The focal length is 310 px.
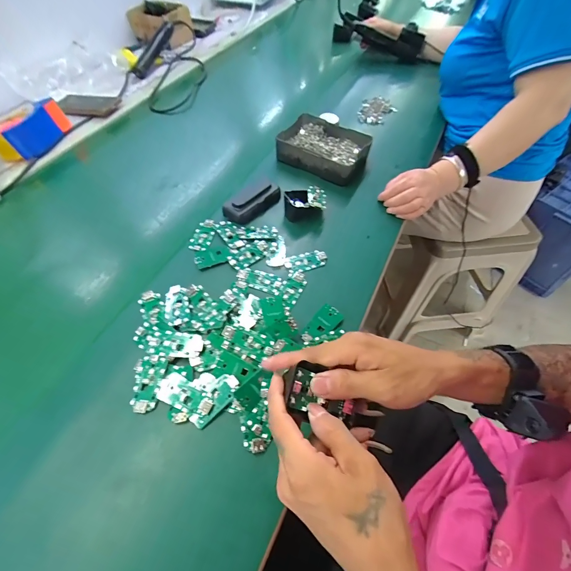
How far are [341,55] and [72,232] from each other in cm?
98.2

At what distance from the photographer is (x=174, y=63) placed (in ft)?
2.922

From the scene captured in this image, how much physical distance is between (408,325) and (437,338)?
0.171 metres

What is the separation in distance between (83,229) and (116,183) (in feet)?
0.531

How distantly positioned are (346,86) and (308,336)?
0.798 metres

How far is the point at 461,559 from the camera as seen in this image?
33.5 cm

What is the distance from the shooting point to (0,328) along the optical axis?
55.8 cm

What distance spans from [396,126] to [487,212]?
0.298m

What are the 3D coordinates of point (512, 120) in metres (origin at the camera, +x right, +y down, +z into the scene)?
(0.384, -0.279, 0.521)

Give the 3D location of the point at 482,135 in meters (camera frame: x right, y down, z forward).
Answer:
(0.341, -0.260, 0.531)

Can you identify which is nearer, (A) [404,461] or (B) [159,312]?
(B) [159,312]

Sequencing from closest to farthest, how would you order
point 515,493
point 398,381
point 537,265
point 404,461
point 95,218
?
point 398,381, point 515,493, point 404,461, point 95,218, point 537,265

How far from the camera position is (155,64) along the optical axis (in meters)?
0.919

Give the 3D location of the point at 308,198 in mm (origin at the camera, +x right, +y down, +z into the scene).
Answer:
(39, -148, 523)

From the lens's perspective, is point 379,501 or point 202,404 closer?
point 379,501

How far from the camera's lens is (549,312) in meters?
1.226

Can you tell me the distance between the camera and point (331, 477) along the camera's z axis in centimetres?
19.9

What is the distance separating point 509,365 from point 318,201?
0.348m

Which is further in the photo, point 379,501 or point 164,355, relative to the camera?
point 164,355

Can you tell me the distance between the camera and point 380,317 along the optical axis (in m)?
1.164

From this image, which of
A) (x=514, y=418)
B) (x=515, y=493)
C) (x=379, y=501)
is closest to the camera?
(x=379, y=501)

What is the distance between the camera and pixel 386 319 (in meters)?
1.150

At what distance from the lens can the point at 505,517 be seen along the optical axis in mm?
334
